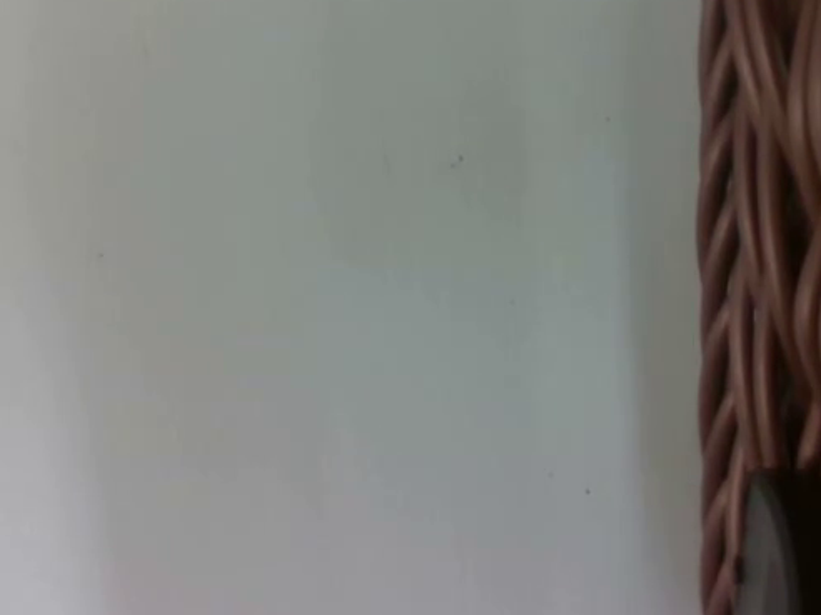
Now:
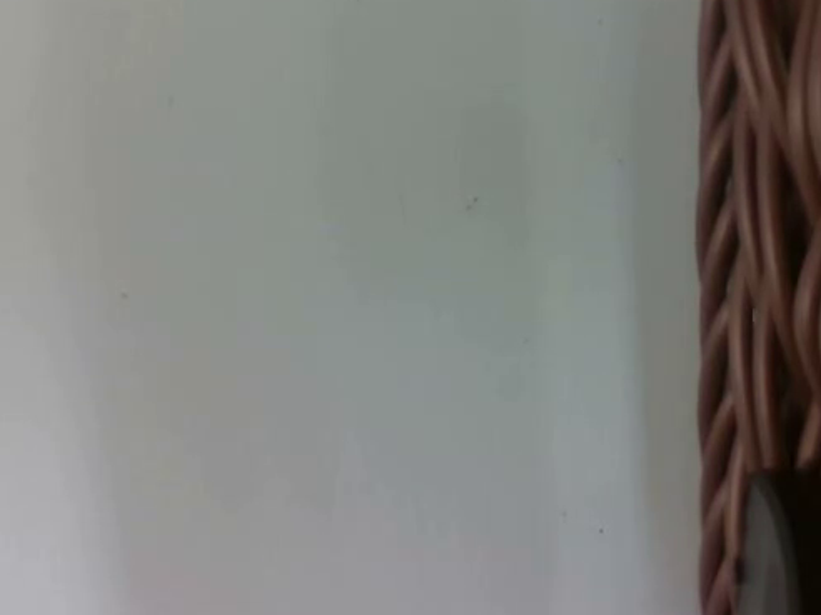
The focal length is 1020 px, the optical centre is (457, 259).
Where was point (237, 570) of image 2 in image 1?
[223, 534]
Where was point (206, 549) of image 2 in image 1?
[191, 512]
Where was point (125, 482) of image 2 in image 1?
[108, 446]
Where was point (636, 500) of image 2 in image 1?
[624, 462]
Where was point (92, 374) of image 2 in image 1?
[72, 337]
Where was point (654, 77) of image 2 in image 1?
[643, 34]
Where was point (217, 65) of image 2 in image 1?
[196, 21]
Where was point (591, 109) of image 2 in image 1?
[579, 67]
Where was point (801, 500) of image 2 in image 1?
on the gripper
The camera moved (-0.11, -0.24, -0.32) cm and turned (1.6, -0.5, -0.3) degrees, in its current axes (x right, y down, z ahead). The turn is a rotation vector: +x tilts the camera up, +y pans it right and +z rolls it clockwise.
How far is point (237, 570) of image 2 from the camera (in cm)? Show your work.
Same point in image 1: (223, 534)
Lens distortion: small
With the camera's turn undone = (223, 534) rotated by (-1.6, 0.5, 0.3) degrees = (229, 563)
Parallax in x = 229 - 237 = -8 px, too small to triangulate
Depth: about 23.2 cm
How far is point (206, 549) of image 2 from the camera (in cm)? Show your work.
Same point in image 1: (191, 512)
Lens distortion: small
With the camera's turn undone = (191, 512) rotated by (-1.6, 0.5, 0.3) degrees = (197, 540)
Parallax in x = 197 - 206 = -9 px, too small to triangulate
Depth: about 22.9 cm
